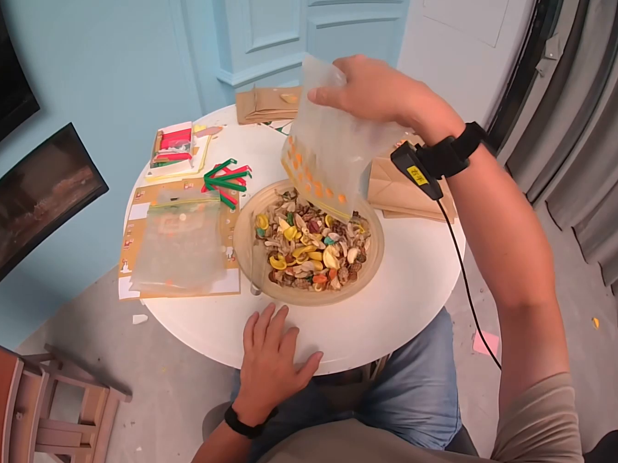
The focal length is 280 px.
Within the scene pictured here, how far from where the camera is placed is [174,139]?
2.398ft

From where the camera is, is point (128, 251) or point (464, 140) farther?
point (128, 251)

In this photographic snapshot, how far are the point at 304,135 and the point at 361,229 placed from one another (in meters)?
0.246

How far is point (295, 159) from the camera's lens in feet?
1.422

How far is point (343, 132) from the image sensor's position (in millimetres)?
323

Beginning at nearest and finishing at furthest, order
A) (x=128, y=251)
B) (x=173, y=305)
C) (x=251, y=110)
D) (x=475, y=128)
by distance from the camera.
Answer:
(x=475, y=128) < (x=173, y=305) < (x=128, y=251) < (x=251, y=110)

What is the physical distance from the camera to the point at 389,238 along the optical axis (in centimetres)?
62.6

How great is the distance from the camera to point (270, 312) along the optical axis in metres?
0.458

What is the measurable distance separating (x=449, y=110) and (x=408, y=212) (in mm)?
421

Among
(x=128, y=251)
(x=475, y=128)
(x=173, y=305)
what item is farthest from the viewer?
(x=128, y=251)

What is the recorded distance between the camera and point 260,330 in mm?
433

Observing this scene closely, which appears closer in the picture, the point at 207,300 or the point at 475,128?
the point at 475,128

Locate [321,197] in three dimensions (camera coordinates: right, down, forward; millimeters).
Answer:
(19, -51, 427)

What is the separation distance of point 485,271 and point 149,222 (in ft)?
2.133

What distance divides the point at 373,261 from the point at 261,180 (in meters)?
0.355

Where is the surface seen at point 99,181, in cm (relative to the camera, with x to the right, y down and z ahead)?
(-81.3, -19.5, 86.7)

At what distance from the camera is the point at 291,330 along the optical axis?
18.12 inches

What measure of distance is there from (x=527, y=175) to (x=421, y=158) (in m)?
1.947

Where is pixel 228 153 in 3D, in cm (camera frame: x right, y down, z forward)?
(-22.6, -22.2, 75.9)

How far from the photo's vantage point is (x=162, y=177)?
680mm

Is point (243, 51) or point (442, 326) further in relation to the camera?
point (243, 51)

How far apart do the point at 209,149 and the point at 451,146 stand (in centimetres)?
68.8

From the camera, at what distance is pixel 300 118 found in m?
0.378
